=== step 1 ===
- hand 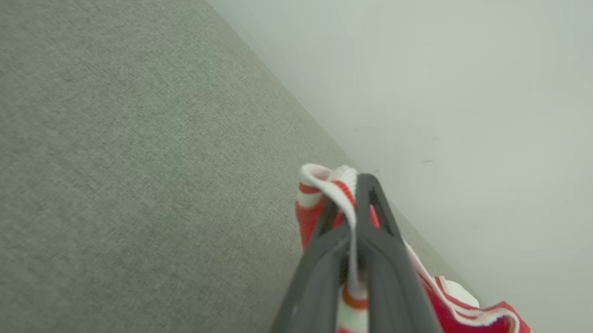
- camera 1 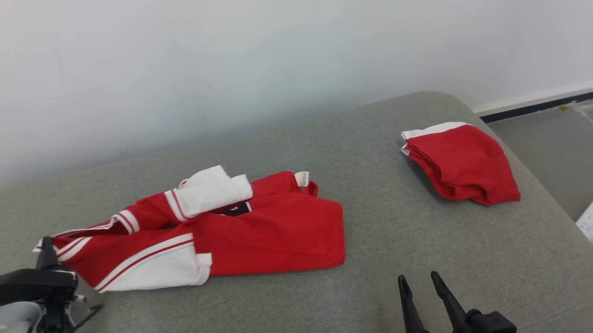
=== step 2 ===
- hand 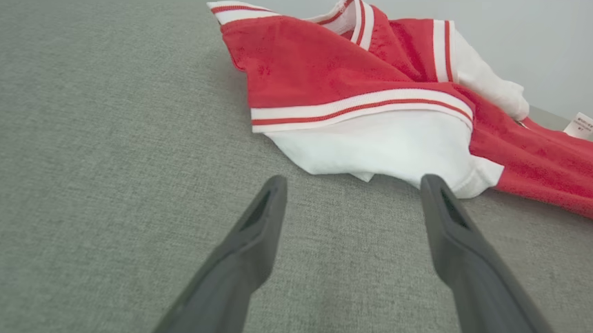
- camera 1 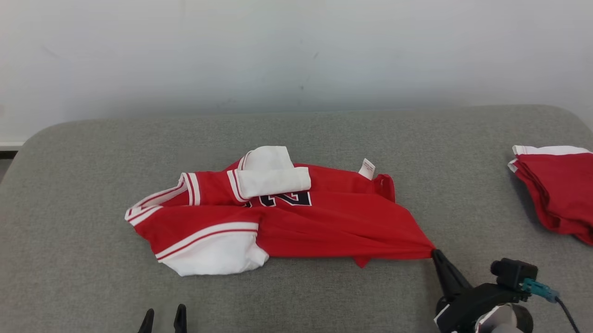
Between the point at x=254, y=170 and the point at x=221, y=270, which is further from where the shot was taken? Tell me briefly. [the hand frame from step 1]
The point at x=254, y=170, it's more distant.
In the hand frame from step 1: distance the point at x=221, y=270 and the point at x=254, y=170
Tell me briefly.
Best guess: 71 mm.
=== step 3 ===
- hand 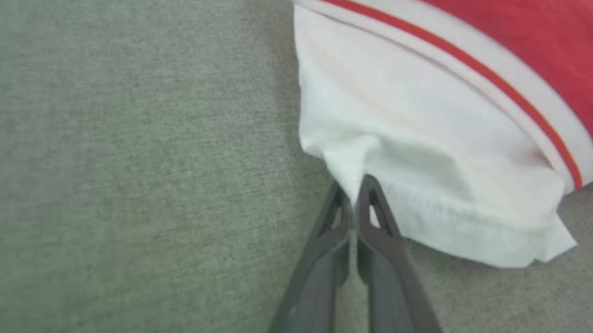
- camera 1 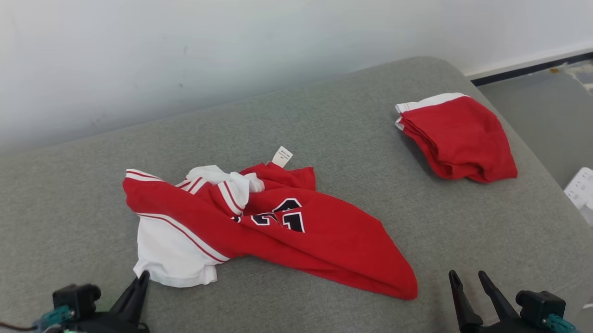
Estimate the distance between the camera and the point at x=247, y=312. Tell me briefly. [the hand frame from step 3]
Depth: 90 mm.
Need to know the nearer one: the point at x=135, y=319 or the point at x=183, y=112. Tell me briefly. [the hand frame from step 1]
It's the point at x=135, y=319.
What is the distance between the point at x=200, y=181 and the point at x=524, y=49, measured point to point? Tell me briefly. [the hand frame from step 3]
Approximately 122 mm.
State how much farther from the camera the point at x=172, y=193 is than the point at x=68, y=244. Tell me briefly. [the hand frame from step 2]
The gap is 24 mm.
